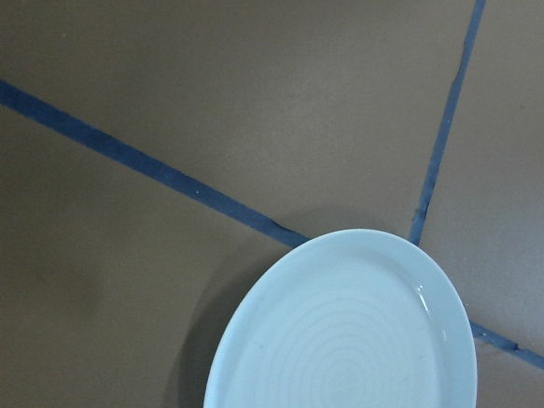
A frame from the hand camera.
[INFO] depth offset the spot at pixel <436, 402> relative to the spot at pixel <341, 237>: 40 millimetres
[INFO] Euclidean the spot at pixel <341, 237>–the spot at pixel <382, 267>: 40 millimetres
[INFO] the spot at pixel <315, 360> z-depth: 247 millimetres
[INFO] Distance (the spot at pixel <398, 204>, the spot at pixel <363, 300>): 73 millimetres
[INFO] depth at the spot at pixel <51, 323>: 195 millimetres
